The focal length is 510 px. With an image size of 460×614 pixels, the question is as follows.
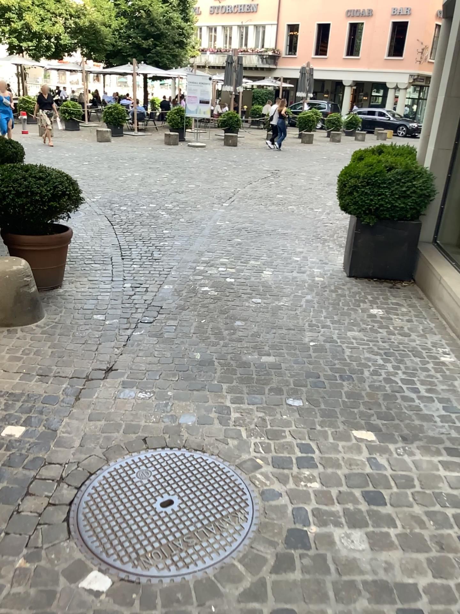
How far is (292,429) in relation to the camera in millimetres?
2547

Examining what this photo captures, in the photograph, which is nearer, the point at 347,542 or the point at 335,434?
the point at 347,542

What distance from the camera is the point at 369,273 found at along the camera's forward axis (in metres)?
4.88

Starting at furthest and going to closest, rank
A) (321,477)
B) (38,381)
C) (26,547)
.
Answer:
1. (38,381)
2. (321,477)
3. (26,547)

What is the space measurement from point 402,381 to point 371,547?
1.39m

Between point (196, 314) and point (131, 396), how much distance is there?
125cm

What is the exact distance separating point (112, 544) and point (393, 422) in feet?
4.97

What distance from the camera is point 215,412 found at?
8.79 ft

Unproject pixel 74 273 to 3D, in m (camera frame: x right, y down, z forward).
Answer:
(-1.40, -0.24, 4.62)

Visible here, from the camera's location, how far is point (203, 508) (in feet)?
6.59

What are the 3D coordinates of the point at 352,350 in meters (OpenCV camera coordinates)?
(0.83, 0.34, 3.44)

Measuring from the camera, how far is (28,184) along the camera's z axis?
3.89m

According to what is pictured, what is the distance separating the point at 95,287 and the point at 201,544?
2893 millimetres

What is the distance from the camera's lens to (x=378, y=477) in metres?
2.20

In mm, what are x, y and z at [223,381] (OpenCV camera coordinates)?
(-37, 475, 2988)

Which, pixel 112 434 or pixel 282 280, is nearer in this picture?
pixel 112 434

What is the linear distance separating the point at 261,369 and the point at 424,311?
182 centimetres

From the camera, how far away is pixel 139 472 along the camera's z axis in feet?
7.17

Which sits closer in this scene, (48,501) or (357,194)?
(48,501)

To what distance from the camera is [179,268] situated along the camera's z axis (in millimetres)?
4980

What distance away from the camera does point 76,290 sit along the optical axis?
426cm

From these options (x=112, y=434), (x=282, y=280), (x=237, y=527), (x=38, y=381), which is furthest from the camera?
(x=282, y=280)

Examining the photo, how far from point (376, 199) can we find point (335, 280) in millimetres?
835
